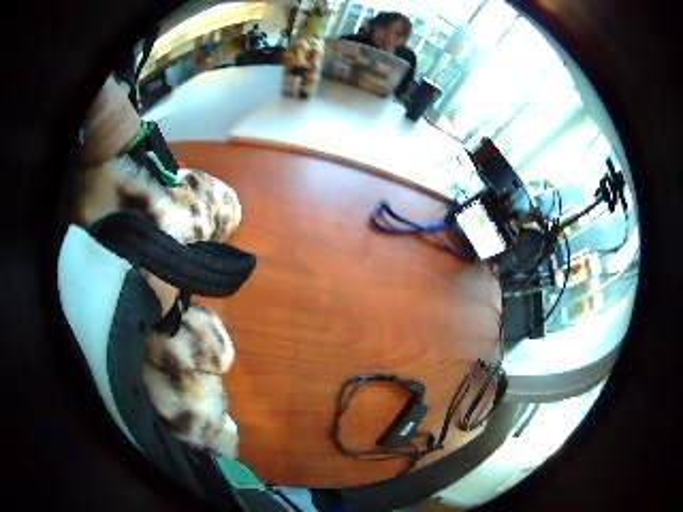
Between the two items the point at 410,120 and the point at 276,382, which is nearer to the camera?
the point at 276,382

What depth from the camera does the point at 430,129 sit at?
0.480 m

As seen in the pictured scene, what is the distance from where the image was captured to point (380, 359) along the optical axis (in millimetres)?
190

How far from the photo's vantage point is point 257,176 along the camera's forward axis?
0.226 meters

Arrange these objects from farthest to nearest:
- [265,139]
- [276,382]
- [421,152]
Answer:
[421,152], [265,139], [276,382]

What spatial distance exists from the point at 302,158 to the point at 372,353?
0.332m

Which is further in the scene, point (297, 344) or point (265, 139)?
point (265, 139)

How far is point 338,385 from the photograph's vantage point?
16.4 centimetres

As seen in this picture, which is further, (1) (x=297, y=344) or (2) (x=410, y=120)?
(2) (x=410, y=120)

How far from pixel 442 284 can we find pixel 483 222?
0.475 feet

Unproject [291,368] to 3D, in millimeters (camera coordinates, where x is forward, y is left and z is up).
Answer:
(156, 66, -145)

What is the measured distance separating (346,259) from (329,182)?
13.6cm

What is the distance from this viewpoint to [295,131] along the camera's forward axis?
0.879 feet

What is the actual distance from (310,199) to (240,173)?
128 millimetres

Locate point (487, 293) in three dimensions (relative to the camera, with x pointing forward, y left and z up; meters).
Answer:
(0.292, -0.333, -0.110)

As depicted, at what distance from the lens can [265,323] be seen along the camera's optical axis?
16.6 cm

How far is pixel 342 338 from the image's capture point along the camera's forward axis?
7.36 inches

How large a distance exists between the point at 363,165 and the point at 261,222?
215 mm

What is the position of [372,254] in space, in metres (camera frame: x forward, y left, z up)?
(0.238, -0.038, -0.012)

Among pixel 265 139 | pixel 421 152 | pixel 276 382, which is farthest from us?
pixel 421 152

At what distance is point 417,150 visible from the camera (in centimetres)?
37.1

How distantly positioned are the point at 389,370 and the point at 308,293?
158mm

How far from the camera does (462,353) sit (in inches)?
8.96
